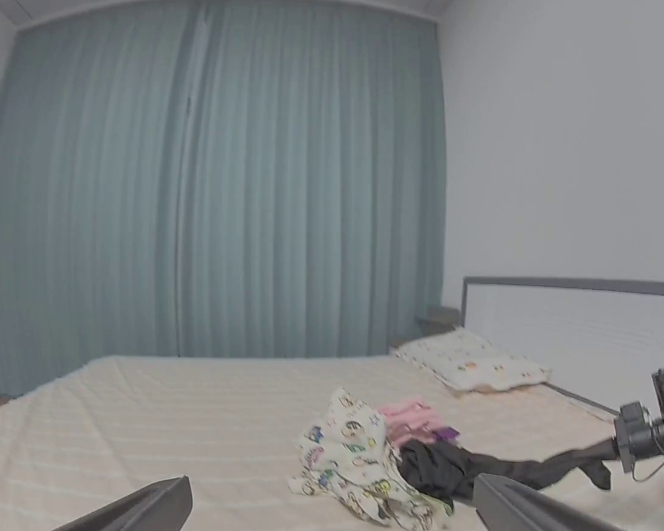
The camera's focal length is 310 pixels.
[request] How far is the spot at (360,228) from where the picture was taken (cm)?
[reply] Approx. 199.3 cm.
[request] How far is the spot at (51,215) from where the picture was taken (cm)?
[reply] Approx. 163.2 cm.
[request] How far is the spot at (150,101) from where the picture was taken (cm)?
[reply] Approx. 178.2 cm.
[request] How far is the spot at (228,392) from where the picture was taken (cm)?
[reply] Approx. 101.1 cm.
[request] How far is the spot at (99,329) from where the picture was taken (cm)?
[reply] Approx. 165.8 cm.
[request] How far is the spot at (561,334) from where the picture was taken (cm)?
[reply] Approx. 103.4 cm.
